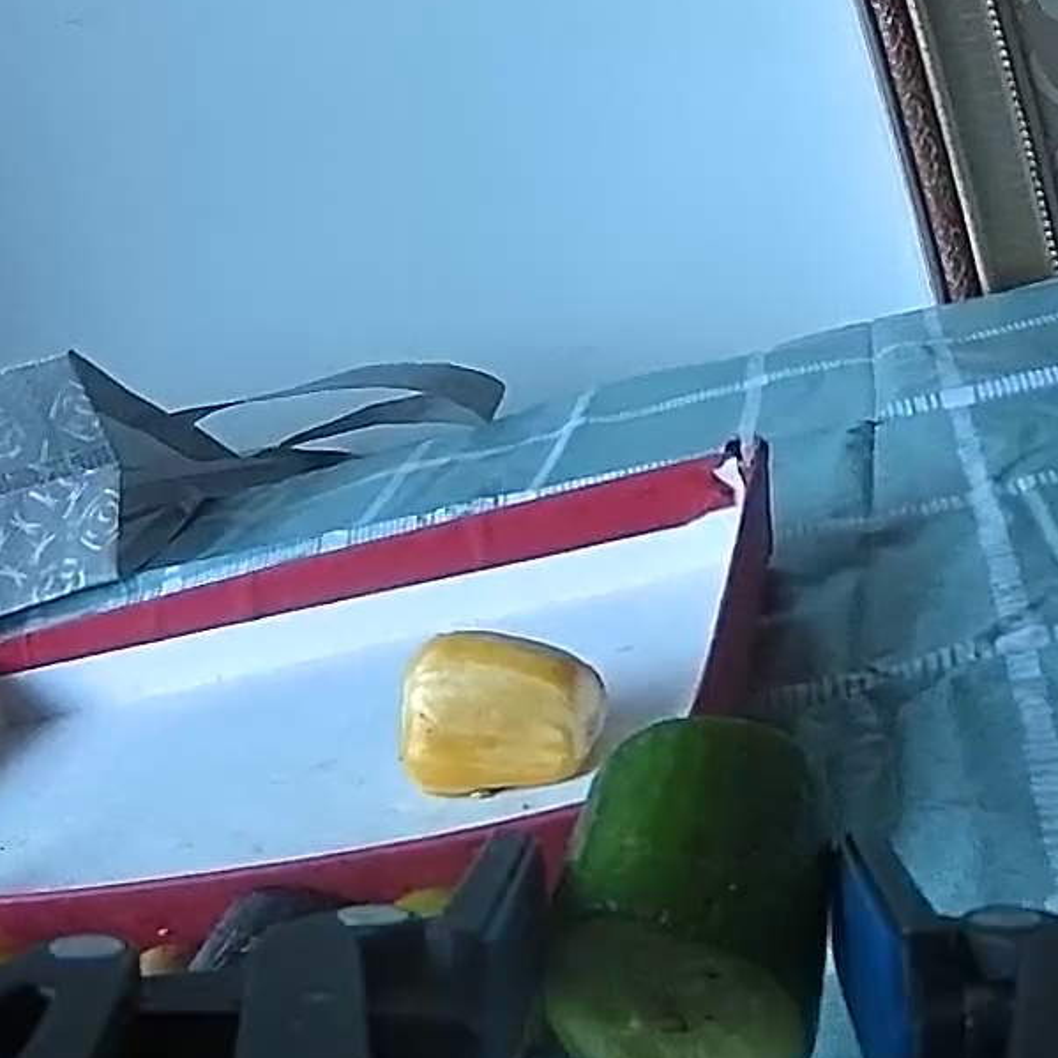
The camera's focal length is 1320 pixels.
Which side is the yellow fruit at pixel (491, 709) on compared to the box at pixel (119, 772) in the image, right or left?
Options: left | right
right

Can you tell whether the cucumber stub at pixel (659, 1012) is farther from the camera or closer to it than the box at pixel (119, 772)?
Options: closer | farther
closer

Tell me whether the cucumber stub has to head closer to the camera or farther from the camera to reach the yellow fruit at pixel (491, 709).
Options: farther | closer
farther

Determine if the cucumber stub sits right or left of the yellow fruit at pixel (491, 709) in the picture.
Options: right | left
right

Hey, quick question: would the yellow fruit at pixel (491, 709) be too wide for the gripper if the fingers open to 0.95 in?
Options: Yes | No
Yes

